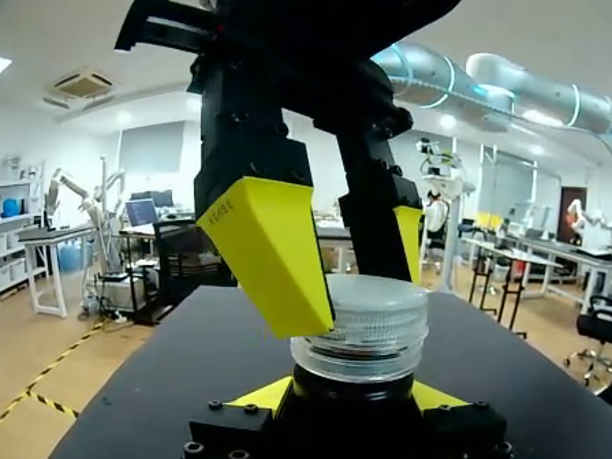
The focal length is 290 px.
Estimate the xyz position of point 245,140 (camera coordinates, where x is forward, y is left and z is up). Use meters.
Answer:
(0.068, 0.015, 0.022)

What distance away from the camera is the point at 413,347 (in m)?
0.073

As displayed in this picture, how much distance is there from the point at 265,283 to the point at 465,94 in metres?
0.642

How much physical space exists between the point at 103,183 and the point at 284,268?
309.2 cm

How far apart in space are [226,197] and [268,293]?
0.083 ft

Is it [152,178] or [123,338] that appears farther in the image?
[152,178]

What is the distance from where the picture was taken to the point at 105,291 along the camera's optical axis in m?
2.174

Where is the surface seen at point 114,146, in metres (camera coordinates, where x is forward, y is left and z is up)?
(4.264, 3.494, 1.599)

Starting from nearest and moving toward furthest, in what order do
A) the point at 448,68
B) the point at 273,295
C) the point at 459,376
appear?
the point at 273,295 < the point at 459,376 < the point at 448,68

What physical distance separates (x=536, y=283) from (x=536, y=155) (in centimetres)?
239.5

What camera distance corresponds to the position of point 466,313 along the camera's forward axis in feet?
1.744

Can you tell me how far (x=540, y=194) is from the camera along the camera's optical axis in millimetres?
4111

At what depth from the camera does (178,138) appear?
4.470m

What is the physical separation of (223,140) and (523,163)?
580.0cm

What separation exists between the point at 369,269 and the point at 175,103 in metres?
4.632

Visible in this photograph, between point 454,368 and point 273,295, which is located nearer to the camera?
point 273,295

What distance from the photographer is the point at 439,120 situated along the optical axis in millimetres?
4022

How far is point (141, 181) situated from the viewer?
4.362 meters

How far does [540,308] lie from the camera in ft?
8.690

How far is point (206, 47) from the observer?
7.8 cm

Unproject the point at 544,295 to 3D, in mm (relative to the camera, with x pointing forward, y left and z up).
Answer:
(3076, -3443, -857)

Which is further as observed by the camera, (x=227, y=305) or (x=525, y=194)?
(x=525, y=194)

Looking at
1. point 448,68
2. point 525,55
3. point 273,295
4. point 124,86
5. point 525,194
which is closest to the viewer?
point 273,295
